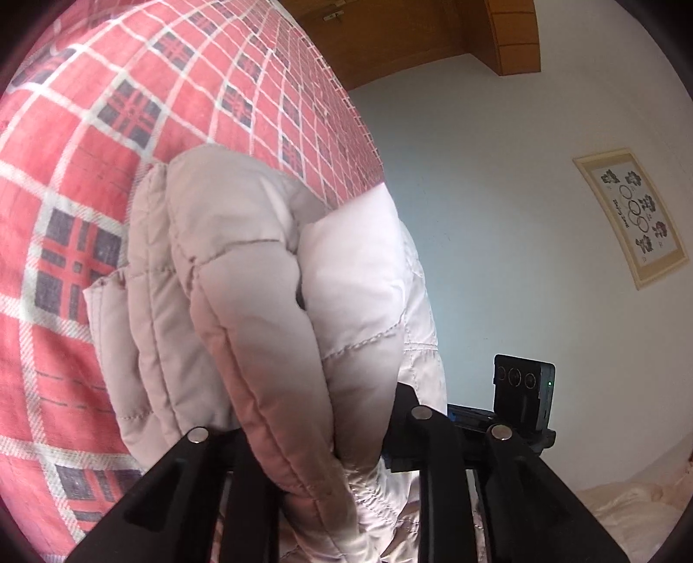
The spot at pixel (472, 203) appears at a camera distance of 136.3 cm.
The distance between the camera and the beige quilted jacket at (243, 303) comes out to 6.8 cm.
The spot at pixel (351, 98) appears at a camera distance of 212.4 cm.
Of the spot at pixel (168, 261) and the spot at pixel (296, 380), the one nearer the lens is the spot at pixel (296, 380).
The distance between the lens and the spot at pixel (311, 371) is 7.3 cm.
